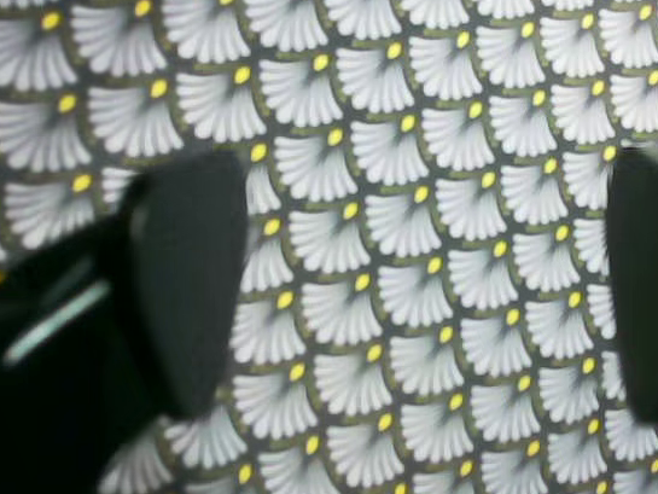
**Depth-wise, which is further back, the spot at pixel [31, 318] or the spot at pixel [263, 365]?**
That's the spot at pixel [263, 365].

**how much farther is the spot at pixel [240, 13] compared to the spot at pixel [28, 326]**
The spot at pixel [240, 13] is 16.0cm farther back.

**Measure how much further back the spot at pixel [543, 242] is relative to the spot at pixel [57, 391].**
Depth difference is 17.8cm.

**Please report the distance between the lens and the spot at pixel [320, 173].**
Somewhere near 24.1cm.

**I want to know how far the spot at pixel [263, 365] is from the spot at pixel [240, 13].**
Close to 12.4cm.

